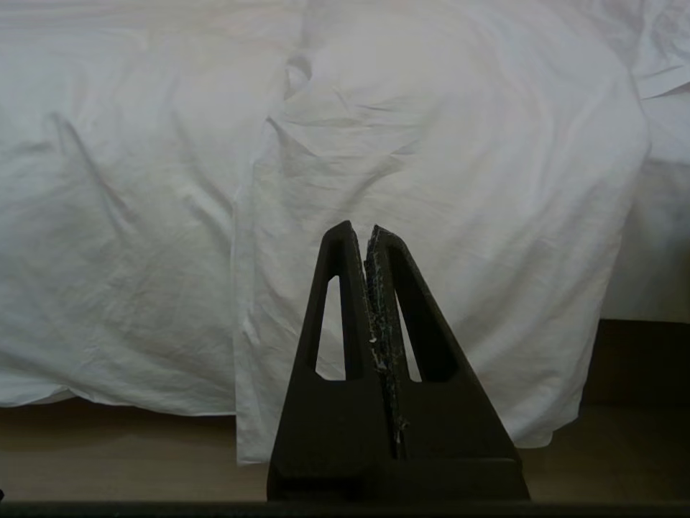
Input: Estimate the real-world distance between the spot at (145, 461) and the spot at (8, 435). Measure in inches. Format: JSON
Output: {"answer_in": 10}
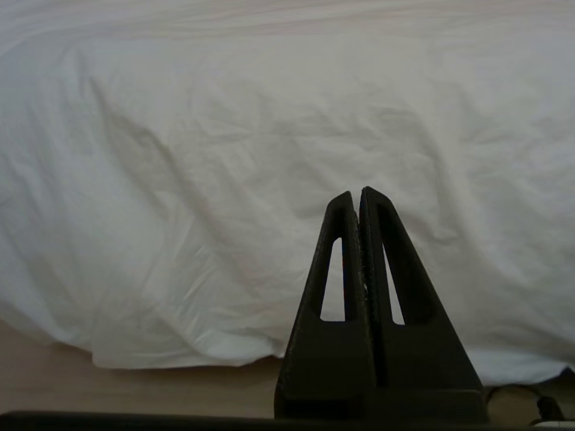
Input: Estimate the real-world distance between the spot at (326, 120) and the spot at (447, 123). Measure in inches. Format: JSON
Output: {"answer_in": 5}
